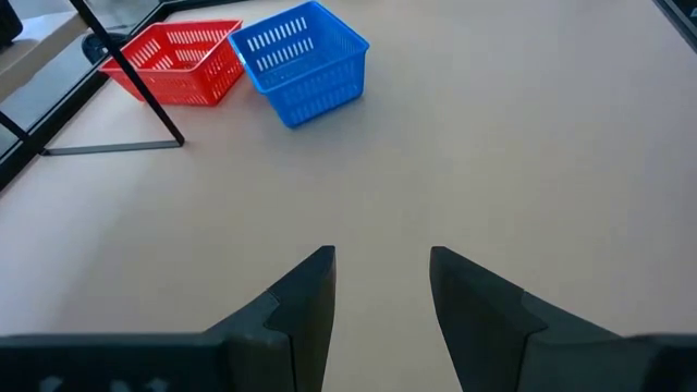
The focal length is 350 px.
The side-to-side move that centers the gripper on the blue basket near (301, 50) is seventy-six millimetres left.
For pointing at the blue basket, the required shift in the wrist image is up.
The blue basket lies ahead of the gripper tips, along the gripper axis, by three hundred eighty-eight millimetres.
